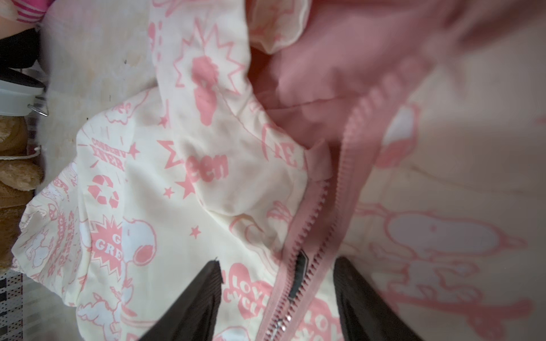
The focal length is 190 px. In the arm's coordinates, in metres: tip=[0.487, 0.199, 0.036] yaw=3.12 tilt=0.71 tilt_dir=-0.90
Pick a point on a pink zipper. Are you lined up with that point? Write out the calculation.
Pink zipper: at (281, 328)
Spot straight below the gripper: (289, 265)
Offset right in the image ~ -0.009 m
Offset up in the image ~ -0.041 m
Image right, in the arm's axes = (cos(yaw), sin(yaw)) = (cos(3.12), sin(3.12)) = (-1.000, 0.022)
Image up, in the arm's axes = (-sin(yaw), cos(yaw)) = (-0.022, -1.000)
Move = offset right * image right + offset up * image up = -0.009 * (-1.000, 0.022) + (-0.041) * (-0.022, -1.000) = (0.010, 0.041) m
Goal = tip + move = (0.487, 0.199) + (0.010, 0.041) = (0.497, 0.240) m
Distance to move = sqrt(0.010**2 + 0.041**2) = 0.042 m
Lined up (within 0.02 m)? 0.042 >= 0.02, so no
